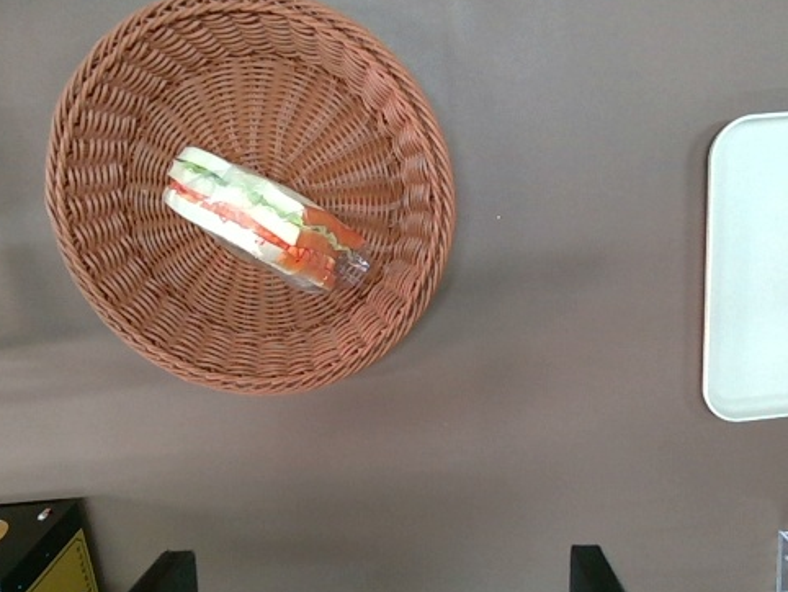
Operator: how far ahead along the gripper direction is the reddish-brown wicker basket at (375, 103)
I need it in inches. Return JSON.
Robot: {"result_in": 14}
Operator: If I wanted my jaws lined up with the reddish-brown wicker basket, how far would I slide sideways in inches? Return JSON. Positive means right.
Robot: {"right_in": -1}
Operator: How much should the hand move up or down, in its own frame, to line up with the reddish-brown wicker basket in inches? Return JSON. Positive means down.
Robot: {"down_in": -6}
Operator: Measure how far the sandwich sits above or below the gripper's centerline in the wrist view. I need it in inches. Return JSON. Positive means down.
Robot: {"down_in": -3}
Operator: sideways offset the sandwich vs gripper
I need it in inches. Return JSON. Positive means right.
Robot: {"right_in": -4}
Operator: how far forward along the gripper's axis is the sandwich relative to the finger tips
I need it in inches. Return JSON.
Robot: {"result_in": 10}
